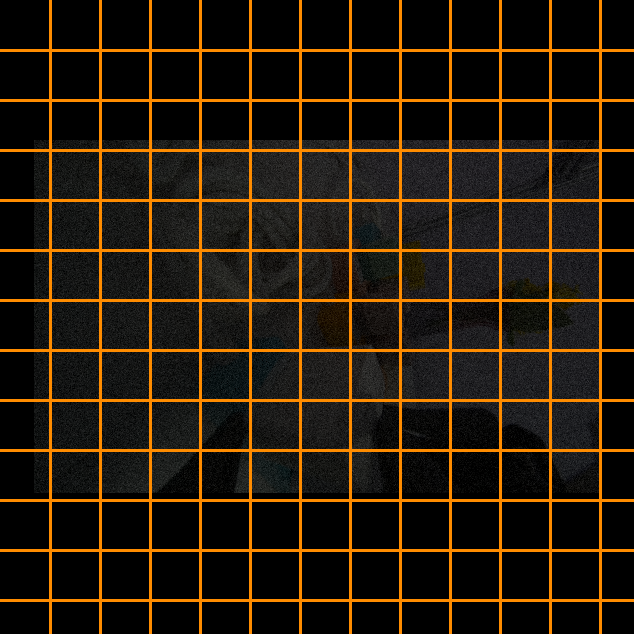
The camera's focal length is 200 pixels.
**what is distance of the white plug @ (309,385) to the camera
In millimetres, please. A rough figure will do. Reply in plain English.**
The camera sees the white plug @ (309,385) at a depth of 91 mm.

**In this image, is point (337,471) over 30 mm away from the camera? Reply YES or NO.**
YES

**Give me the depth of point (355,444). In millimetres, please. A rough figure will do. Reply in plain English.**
The estimated depth of point (355,444) from the camera is 74 mm.

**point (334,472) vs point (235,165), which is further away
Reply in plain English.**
Between point (334,472) and point (235,165), the greater distance from the camera belongs to point (235,165).

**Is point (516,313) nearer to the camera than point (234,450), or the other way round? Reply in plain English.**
Of point (234,450) and point (516,313), nearest the camera position is point (234,450).

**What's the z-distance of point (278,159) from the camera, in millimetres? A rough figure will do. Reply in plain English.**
Seen from the camera, point (278,159) lies at a depth of 188 mm.

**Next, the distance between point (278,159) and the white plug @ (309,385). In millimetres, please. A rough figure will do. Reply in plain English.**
The direct distance between point (278,159) and the white plug @ (309,385) works out to 197 mm.

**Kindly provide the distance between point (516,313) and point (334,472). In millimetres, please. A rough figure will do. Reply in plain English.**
The real-world distance between point (516,313) and point (334,472) is approximately 529 mm.

